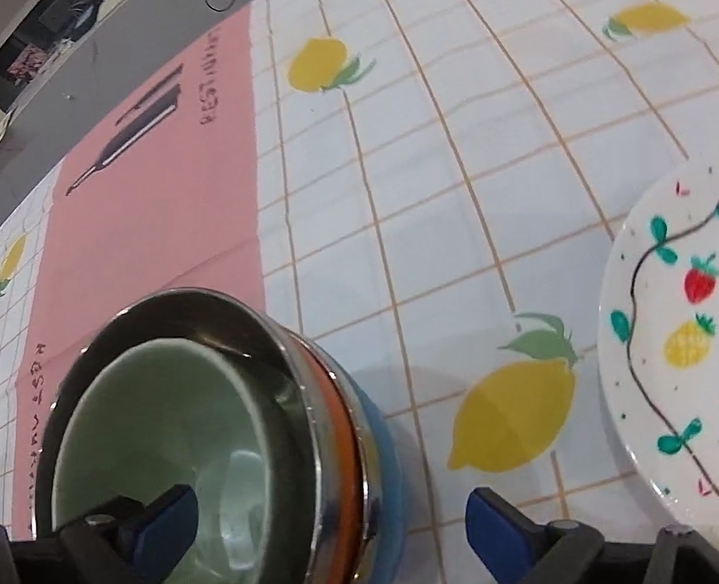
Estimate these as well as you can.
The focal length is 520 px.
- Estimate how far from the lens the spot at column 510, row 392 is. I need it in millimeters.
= 184
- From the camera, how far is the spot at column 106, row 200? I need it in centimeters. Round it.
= 42
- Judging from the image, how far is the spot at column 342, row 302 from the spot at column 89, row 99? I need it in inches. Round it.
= 61
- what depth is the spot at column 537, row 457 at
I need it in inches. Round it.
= 7
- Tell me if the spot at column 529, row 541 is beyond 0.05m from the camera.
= yes
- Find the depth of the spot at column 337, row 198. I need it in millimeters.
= 270
